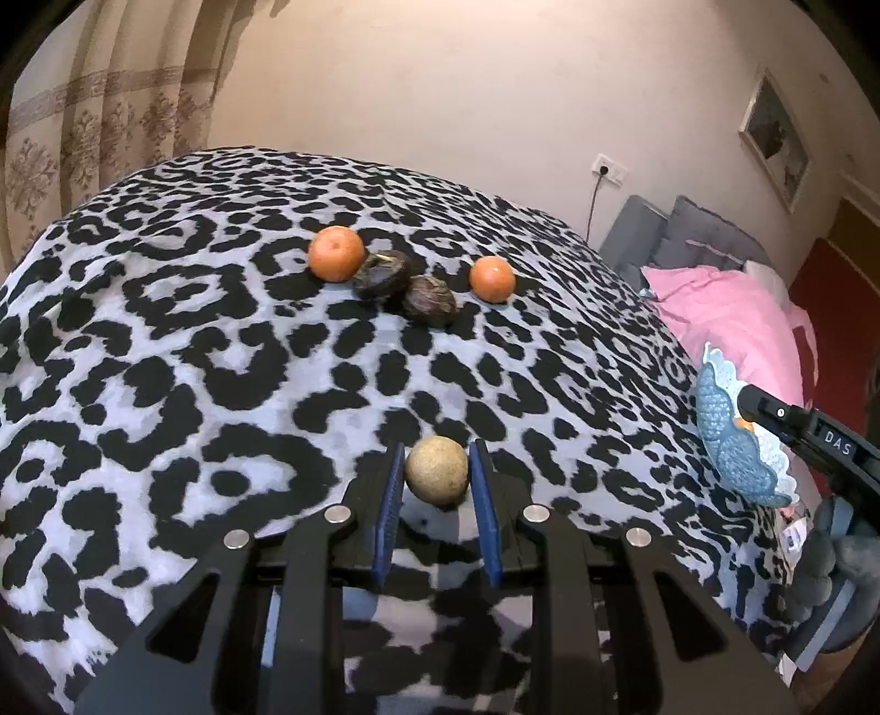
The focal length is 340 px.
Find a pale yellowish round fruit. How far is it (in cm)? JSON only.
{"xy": [435, 470], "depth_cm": 11.3}
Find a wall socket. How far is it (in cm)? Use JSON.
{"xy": [619, 172], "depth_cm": 114.1}
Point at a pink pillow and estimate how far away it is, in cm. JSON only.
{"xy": [704, 303], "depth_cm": 105.6}
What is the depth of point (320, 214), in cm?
27.8
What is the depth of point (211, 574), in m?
0.05
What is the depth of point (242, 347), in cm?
16.2
